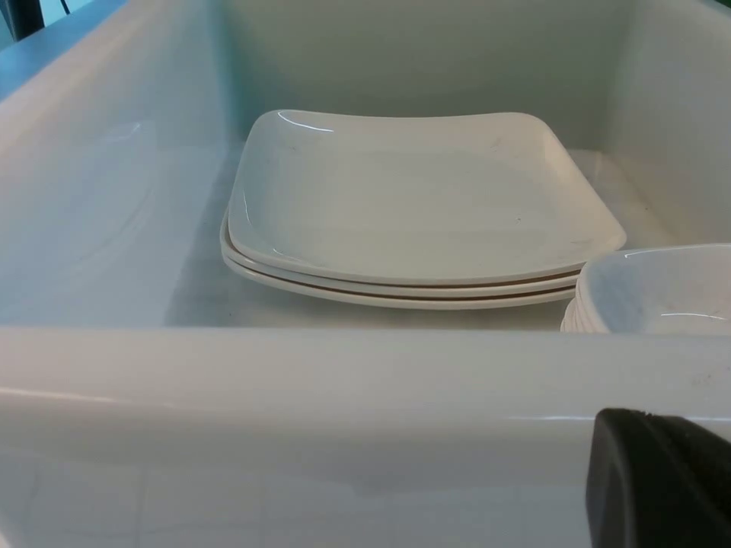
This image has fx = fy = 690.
point (484, 361) vs point (339, 306), which is further away
=> point (339, 306)
From this vantage point, how far off is point (202, 322)? [cm] Just the number.
=> 37.8
Checking: how far is point (23, 367) from my camera right now? [cm] Just the number.
=> 12.5
whats closer to the camera point (571, 454) or point (277, 196)
=> point (571, 454)
depth of point (181, 313)
[cm] Just the number.
=> 38.3
